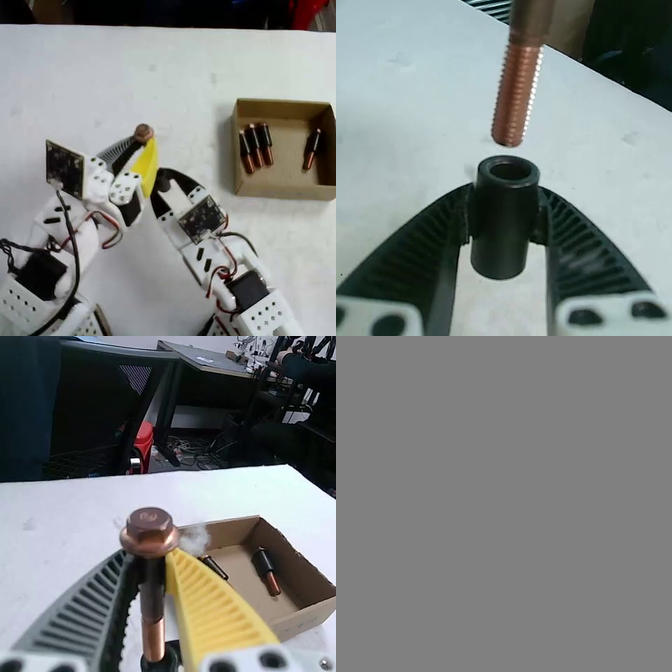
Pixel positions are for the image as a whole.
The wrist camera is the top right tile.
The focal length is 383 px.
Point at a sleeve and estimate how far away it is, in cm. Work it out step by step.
Pixel: (505, 222)
Endpoints: (504, 155), (504, 280)
Size in the image = 280 - 155 = 125 px
Actual size ≈ 4.2 cm
Depth = focal length * actual size / size in the image = 383 * 4.2 / 125 = 12.9 cm
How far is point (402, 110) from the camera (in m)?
0.33
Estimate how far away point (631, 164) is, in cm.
35.1
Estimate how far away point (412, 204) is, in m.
0.26
